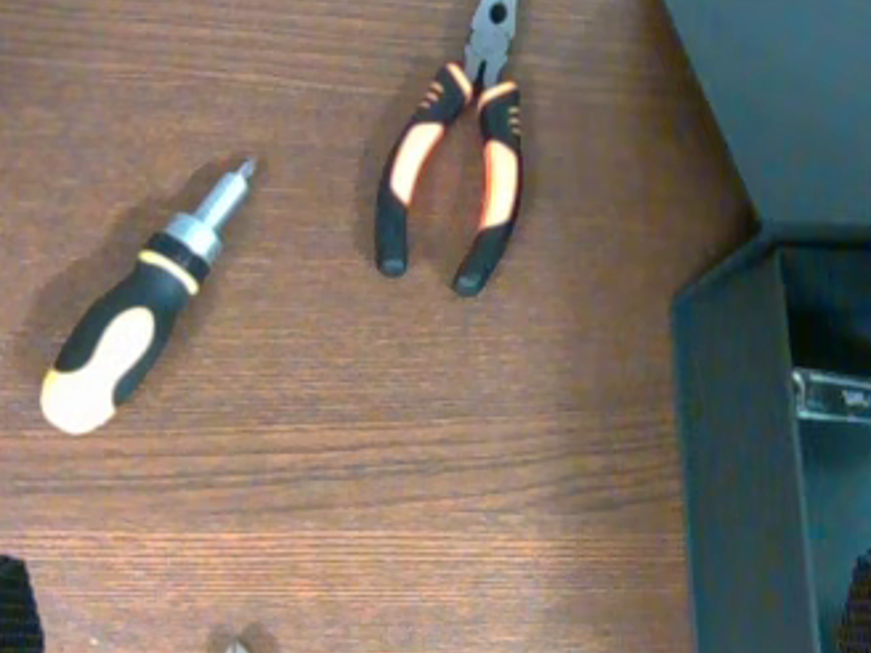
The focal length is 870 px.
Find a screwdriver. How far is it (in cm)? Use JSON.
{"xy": [110, 351], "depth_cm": 29.0}
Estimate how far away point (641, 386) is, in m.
0.34
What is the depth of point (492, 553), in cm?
31.8
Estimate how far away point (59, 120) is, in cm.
34.0
